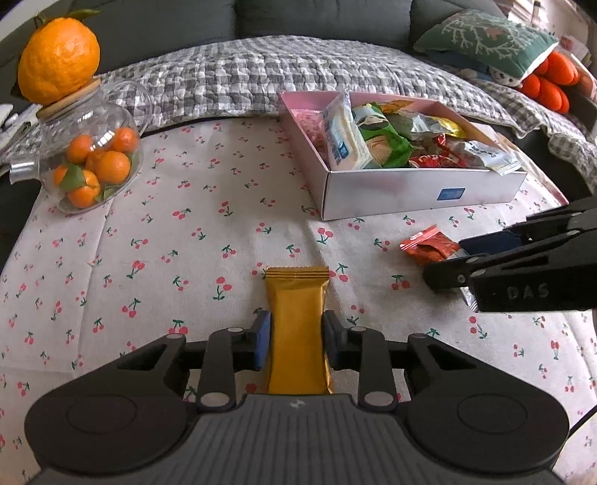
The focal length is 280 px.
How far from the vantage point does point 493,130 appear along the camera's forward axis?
376 millimetres

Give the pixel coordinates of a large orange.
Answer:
[60, 67]

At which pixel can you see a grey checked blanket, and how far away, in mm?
(243, 82), 320 mm

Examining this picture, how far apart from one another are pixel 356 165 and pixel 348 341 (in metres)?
0.147

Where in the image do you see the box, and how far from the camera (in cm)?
(410, 194), 21.4 cm

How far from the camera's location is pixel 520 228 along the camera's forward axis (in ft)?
0.508

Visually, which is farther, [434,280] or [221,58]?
[221,58]

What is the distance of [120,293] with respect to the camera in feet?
0.583

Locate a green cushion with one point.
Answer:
(485,41)

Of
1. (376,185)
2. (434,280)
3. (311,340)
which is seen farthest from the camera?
(376,185)

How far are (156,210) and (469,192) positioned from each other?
29.8 centimetres

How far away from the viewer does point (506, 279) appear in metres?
0.091

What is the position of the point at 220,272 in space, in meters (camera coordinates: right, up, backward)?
(-0.053, -0.014, -0.192)

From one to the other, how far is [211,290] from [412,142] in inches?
9.48

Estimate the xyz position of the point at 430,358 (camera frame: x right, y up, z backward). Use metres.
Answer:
(0.042, -0.033, -0.076)

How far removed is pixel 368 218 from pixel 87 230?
27.0 cm

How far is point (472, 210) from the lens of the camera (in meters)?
0.235

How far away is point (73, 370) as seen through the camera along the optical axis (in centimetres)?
13.4

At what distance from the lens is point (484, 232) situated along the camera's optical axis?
0.217 meters

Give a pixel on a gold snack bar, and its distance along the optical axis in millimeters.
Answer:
[297,317], 149 millimeters

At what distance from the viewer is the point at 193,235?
0.214 meters

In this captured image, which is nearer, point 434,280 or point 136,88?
point 434,280
